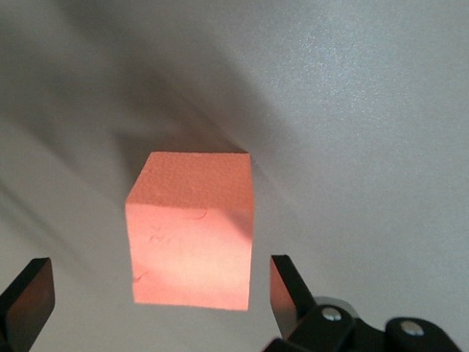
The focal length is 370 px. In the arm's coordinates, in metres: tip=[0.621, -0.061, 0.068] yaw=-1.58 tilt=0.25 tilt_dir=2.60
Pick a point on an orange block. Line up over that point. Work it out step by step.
Orange block: pixel (190, 199)
Spot straight below the gripper: (169, 253)
Gap right in the picture ≈ 0.010 m
Gap up in the picture ≈ 0.026 m
Picture right, in the arm's axes = (cos(yaw), sin(yaw)) = (cos(-1.58), sin(-1.58)) = (-0.009, -1.000)
Picture up, in the arm's axes = (-sin(yaw), cos(yaw)) = (1.000, -0.009)
Move = gap right × picture right + gap up × picture up = 0.010 × (-0.009, -1.000) + 0.026 × (1.000, -0.009) = (0.026, -0.010) m
New position = tip + move = (0.621, -0.061) + (0.026, -0.010) = (0.647, -0.071) m
Distance to move = √(0.026² + (-0.010)²) = 0.028 m
Lined up already (within 0.02 m)? 0.028 ≥ 0.02, so no
